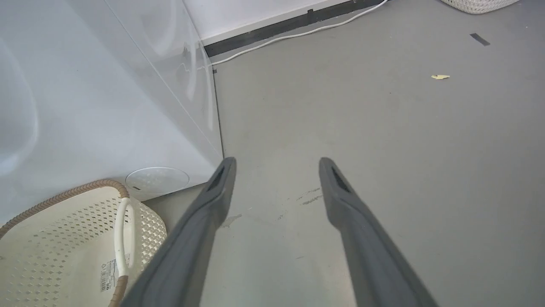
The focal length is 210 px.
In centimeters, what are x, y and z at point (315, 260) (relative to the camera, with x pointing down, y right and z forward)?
(19.6, 8.0, 36.9)

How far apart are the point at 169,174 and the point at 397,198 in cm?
44.1

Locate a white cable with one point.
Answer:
[298,35]

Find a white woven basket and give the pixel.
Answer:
(477, 3)

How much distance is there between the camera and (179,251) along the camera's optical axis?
0.061 metres

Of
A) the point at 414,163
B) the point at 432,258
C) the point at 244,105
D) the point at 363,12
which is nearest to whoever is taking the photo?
the point at 432,258

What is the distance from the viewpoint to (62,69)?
0.203 m

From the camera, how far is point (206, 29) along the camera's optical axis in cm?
69.9

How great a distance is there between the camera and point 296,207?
42.6 centimetres

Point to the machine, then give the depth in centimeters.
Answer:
(107, 107), 25.1 centimeters

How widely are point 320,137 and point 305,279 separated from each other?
302 mm

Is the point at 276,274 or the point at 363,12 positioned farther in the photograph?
the point at 363,12

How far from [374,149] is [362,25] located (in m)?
0.494

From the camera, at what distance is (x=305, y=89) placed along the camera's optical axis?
598 millimetres

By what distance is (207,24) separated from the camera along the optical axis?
68.6 centimetres

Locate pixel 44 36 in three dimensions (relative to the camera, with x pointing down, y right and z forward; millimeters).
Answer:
(-104, -205, 177)

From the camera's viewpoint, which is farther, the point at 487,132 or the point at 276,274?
the point at 487,132

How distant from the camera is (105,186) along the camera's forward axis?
0.357 meters

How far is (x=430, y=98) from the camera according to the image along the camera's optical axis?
50.4 cm

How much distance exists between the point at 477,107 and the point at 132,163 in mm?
736
